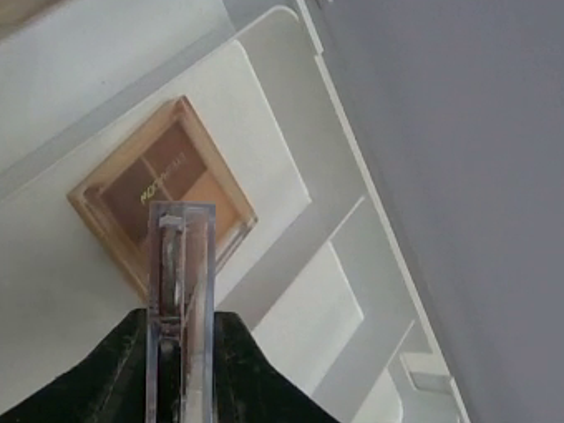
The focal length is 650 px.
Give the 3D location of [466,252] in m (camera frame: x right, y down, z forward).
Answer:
(0.123, 0.028, 0.449)

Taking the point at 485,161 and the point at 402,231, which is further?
the point at 402,231

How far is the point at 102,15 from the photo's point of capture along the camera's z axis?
0.829 ft

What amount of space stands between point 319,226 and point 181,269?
0.231 meters

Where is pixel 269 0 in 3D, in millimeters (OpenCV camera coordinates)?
(-6, -93, 295)

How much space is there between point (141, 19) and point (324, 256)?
6.11 inches

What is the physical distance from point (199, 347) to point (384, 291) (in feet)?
0.832

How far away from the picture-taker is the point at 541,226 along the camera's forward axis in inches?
16.15

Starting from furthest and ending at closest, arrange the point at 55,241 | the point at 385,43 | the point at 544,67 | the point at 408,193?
the point at 408,193 > the point at 385,43 > the point at 544,67 > the point at 55,241

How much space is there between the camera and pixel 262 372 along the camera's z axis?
4.01 inches

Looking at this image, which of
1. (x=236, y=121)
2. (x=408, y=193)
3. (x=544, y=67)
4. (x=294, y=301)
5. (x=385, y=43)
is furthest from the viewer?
(x=408, y=193)

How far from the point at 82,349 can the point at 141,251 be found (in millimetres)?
44

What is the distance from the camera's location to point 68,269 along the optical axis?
0.229 m

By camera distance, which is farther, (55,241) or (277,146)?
(277,146)

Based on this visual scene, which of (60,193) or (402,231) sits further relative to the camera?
(402,231)

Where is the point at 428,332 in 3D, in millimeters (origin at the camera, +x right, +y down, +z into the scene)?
(80, 67, 365)

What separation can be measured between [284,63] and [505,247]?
0.684 feet

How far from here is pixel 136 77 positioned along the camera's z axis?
26.2 cm

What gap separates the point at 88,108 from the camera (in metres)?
0.242

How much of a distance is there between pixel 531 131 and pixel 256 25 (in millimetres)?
174

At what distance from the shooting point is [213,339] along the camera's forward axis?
12.0cm

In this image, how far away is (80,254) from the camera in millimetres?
233

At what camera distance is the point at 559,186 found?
0.390 metres
